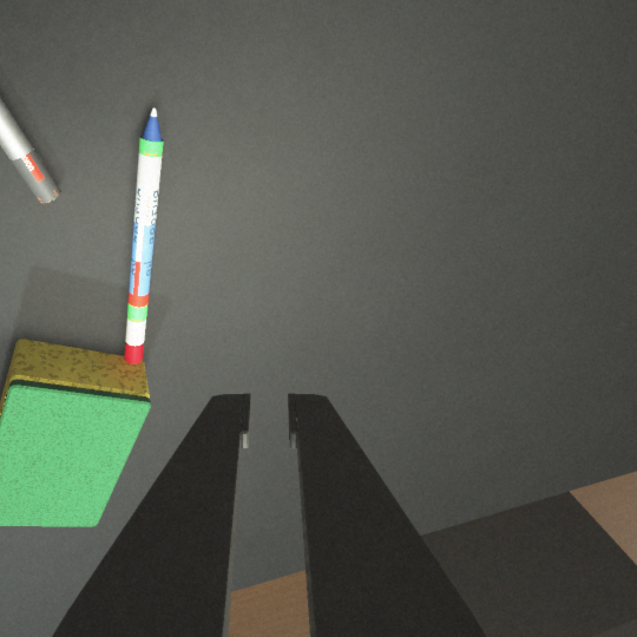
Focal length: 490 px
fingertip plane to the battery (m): 0.10
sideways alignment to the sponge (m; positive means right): -0.11
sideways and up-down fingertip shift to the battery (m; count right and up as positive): (-0.10, 0.05)
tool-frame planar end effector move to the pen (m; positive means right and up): (-0.06, 0.00)
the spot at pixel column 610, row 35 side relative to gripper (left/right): right
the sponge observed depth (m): 0.25
